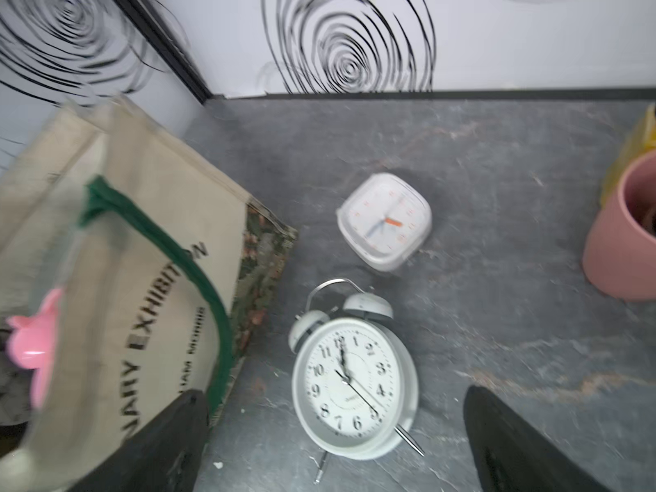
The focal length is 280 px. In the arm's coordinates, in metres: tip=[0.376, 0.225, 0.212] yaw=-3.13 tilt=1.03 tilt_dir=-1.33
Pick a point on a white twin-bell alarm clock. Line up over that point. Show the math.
White twin-bell alarm clock: pixel (349, 383)
Spot straight below the gripper: (408, 411)
Error right in the image ≈ -0.046 m
Error up in the image ≈ 0.020 m
Image right, in the arm's axes = (cos(yaw), sin(yaw)) = (cos(-3.13), sin(-3.13)) = (-1.000, -0.012)
Image up, in the arm's axes = (-sin(yaw), cos(yaw)) = (0.012, -1.000)
Move = error right × image right + error up × image up = -0.046 × (-1.000, -0.012) + 0.020 × (0.012, -1.000) = (0.046, -0.019) m
Target = tip + move = (0.376, 0.225) + (0.046, -0.019) = (0.422, 0.206) m
Distance to move = √(0.046² + (-0.019)²) = 0.050 m
Lined up before the move (within 0.02 m)? 0.050 ≥ 0.02, so no
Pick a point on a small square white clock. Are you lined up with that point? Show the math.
Small square white clock: pixel (384, 222)
Spot straight below the gripper: (408, 411)
Error right in the image ≈ -0.003 m
Error up in the image ≈ 0.173 m
Image right, in the arm's axes = (cos(yaw), sin(yaw)) = (cos(-3.13), sin(-3.13)) = (-1.000, -0.012)
Image up, in the arm's axes = (-sin(yaw), cos(yaw)) = (0.012, -1.000)
Move = error right × image right + error up × image up = -0.003 × (-1.000, -0.012) + 0.173 × (0.012, -1.000) = (0.005, -0.173) m
Target = tip + move = (0.376, 0.225) + (0.005, -0.173) = (0.381, 0.052) m
Distance to move = √(0.005² + (-0.173)²) = 0.173 m
Lined up (within 0.02 m)? 0.173 ≥ 0.02, so no
